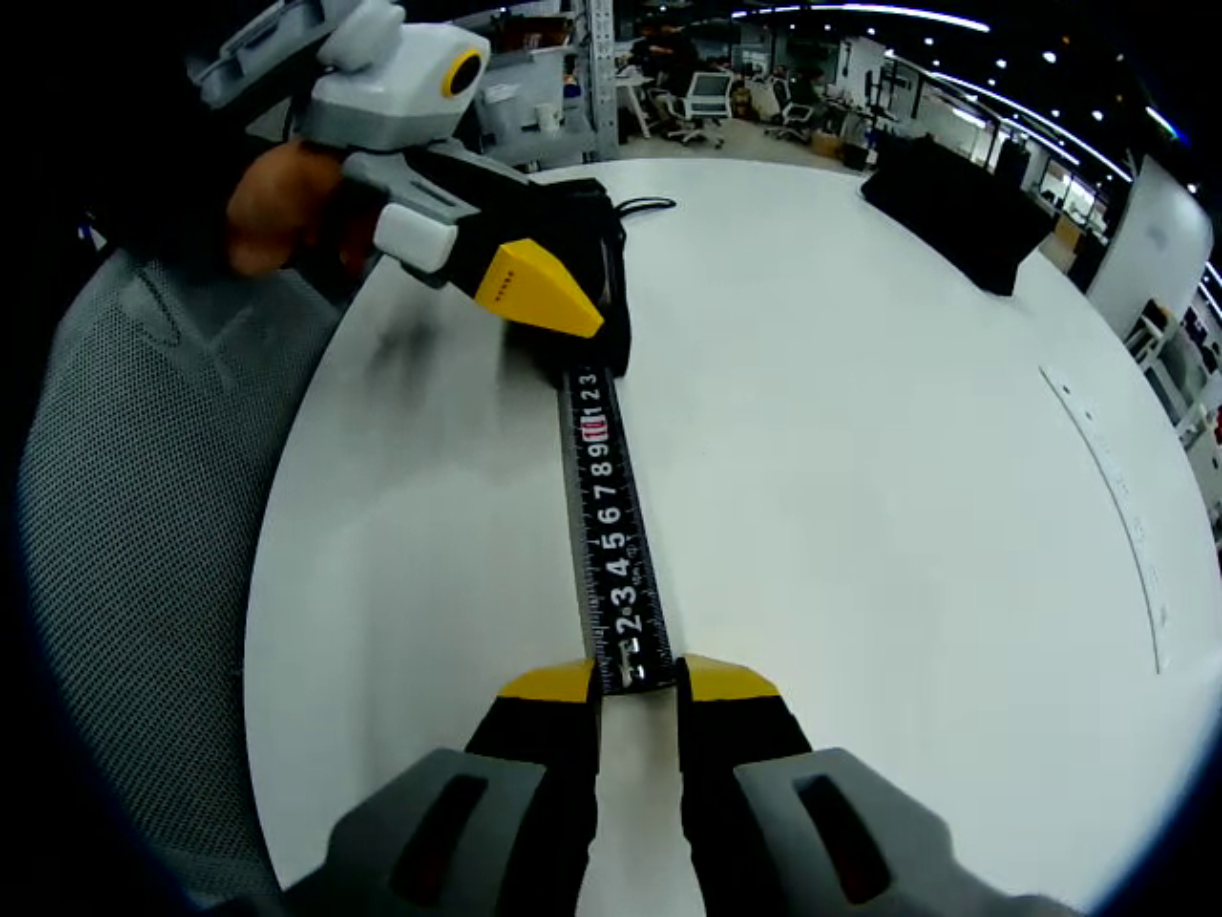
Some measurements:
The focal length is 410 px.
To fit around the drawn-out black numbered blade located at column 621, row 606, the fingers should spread 2.3 cm.
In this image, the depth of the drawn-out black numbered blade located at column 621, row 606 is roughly 12.1 cm.
